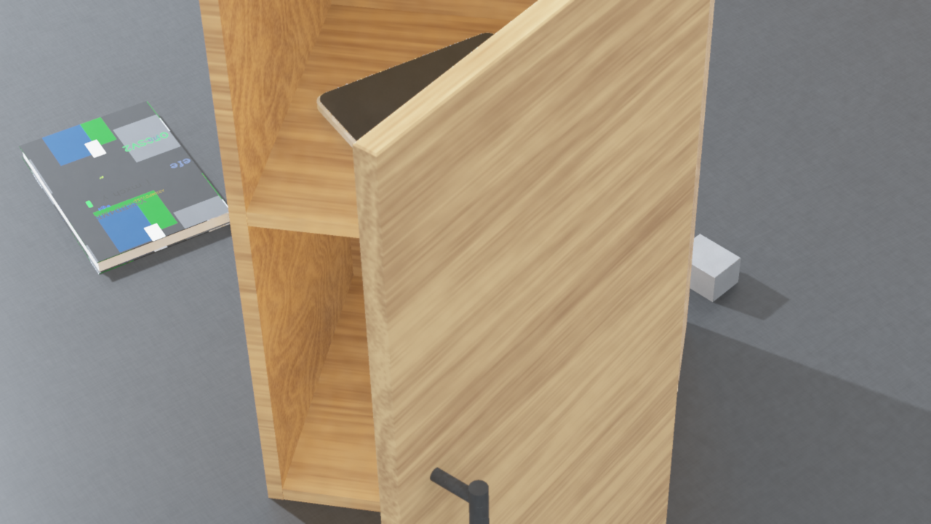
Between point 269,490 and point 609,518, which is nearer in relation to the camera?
point 609,518

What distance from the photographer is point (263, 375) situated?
1309 mm

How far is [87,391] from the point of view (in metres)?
1.49

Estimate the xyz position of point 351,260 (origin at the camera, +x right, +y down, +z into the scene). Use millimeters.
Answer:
(-95, -1, 1550)

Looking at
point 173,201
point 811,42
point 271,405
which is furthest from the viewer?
point 811,42

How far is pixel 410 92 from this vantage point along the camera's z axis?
4.211 feet

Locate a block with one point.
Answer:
[713, 268]

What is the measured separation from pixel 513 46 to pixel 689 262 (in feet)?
1.91

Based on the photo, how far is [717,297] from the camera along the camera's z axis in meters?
1.55

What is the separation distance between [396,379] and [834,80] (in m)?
0.97

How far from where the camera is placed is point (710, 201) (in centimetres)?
164.3

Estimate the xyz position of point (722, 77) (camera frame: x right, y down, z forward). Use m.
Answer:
(0.246, -0.176, 1.776)

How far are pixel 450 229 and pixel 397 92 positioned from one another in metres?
0.41

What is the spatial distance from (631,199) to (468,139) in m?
0.20

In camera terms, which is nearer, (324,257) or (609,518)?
(609,518)

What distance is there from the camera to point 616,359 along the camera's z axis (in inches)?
44.36

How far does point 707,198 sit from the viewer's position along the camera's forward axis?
5.401 feet

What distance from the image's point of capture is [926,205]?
5.359 feet
